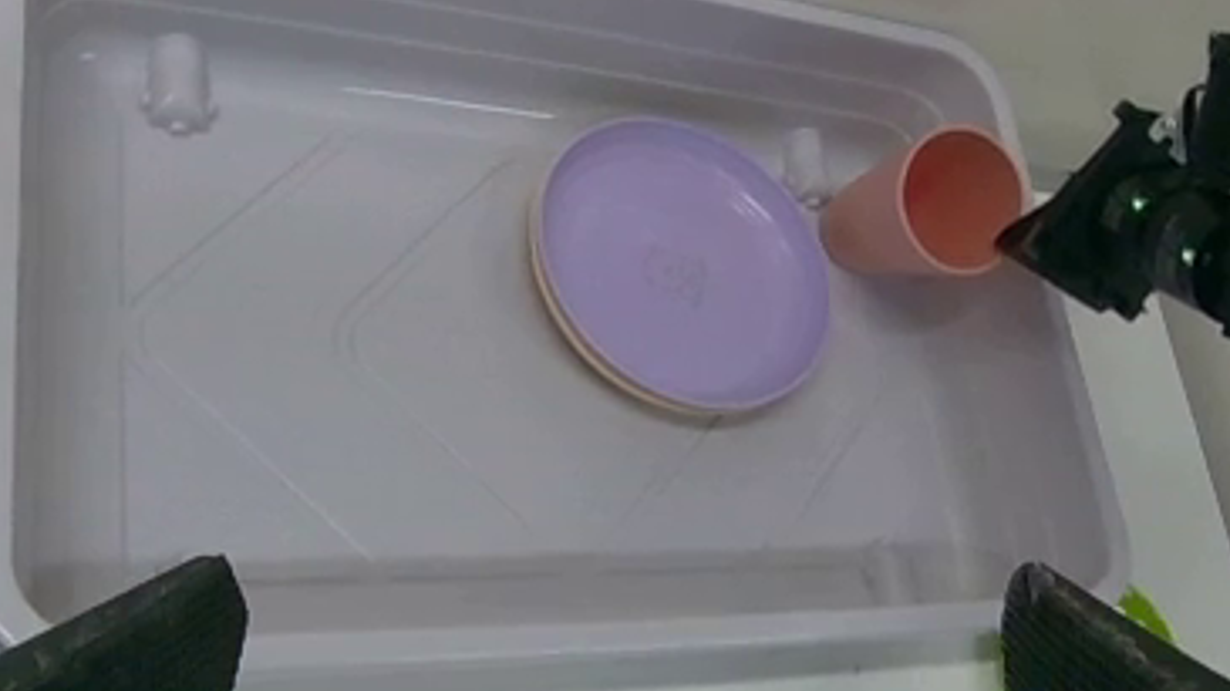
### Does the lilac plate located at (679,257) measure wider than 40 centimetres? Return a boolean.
False

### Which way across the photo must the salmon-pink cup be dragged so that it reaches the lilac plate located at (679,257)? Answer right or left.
Left.

